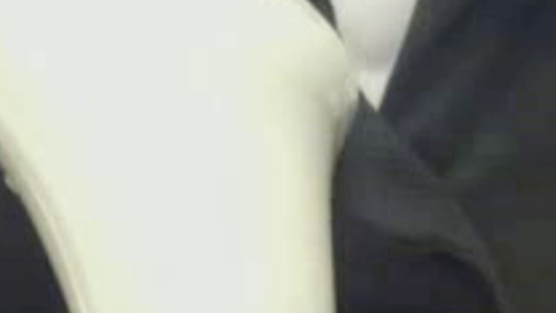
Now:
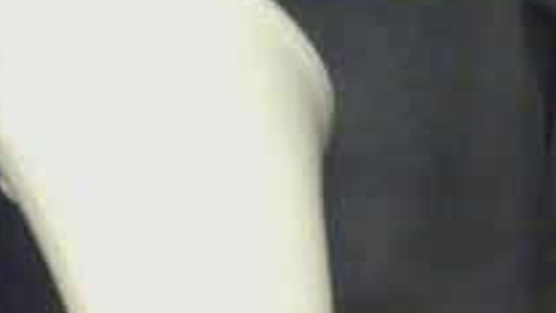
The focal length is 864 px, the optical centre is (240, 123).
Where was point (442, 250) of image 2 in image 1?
out of view
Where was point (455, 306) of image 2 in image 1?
out of view
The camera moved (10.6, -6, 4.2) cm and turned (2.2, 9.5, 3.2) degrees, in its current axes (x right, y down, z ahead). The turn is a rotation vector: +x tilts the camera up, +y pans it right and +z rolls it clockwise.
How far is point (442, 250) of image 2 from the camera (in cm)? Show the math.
Match in image 1: out of view, so can't triangulate
Depth: about 22.4 cm
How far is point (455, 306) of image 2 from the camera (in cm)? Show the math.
Match in image 1: out of view, so can't triangulate
Depth: about 22.5 cm
